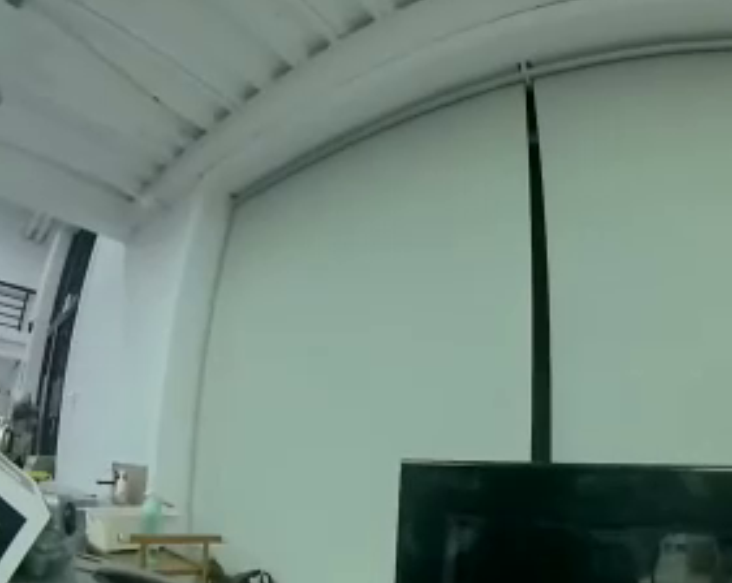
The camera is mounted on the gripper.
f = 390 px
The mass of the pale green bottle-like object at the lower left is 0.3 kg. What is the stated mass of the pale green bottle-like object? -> 0.3 kg
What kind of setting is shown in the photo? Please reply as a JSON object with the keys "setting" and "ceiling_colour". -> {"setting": "indoor room", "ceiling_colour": "white or pale grey"}
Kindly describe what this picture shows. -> The picture shows an upward-tilted view of an indoor space with a pale ceiling, two large pale panels resembling roller blinds separated by a narrow dark gap, a black screen-like object at the lower right, and assorted items at the lower left.
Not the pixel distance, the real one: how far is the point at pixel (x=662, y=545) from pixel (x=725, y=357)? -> 0.90 meters.
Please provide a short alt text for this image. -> A room with large pale blinds, a dark screen and a cluttered area at the lower left.
